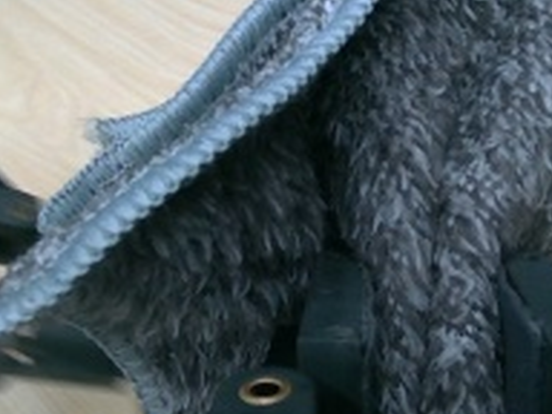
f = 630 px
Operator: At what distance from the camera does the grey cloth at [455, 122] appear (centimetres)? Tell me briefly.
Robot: Looks like 9.3 centimetres.
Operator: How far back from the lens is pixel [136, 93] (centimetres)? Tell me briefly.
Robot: I'd say 36.3 centimetres.
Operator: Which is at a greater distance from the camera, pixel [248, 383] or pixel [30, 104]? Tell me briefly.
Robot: Pixel [30, 104], I'd say.
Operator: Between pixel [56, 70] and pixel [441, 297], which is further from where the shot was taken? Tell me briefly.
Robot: Pixel [56, 70] is the more distant one.
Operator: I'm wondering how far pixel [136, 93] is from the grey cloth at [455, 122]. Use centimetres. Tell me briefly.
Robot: Looks like 29.3 centimetres.
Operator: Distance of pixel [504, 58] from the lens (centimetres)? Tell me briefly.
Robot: About 9.3 centimetres.
